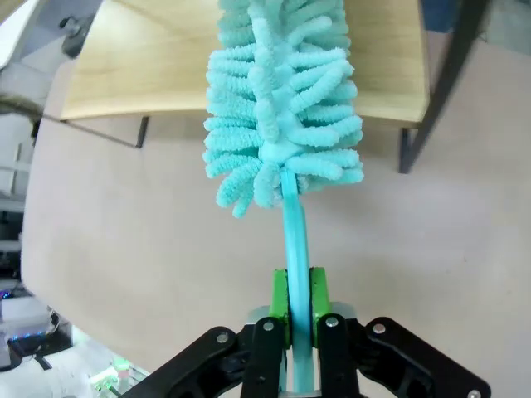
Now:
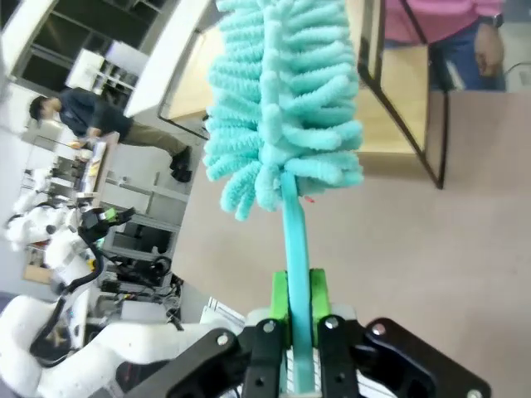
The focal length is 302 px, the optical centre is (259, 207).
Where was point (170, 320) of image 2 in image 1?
[53, 315]
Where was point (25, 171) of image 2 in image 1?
out of view
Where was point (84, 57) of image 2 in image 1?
out of view
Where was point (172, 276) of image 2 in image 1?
hidden
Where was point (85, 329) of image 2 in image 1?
out of view
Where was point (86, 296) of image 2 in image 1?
out of view
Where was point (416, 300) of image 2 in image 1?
hidden
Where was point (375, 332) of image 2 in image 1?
on the gripper
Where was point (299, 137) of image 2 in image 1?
moved
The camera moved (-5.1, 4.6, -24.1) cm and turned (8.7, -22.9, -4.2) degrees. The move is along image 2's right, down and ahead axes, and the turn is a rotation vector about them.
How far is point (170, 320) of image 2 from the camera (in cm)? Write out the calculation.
In image 1: (53, 315)
Lens distortion: too large to triangulate
Depth by eye ≈ 218.5 cm
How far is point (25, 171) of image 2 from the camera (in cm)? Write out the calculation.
In image 1: out of view, so can't triangulate
Depth by eye ≈ 405.2 cm
